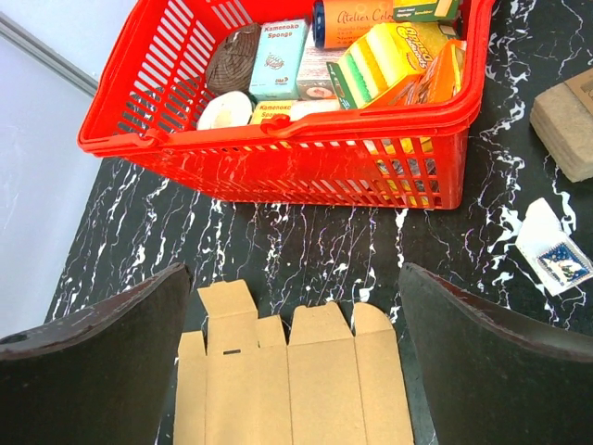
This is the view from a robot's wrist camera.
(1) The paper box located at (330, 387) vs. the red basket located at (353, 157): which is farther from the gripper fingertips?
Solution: the paper box
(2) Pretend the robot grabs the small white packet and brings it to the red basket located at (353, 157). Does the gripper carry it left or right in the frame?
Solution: left
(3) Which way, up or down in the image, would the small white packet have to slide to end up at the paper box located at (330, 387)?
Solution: down
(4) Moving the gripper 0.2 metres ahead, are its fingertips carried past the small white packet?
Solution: yes
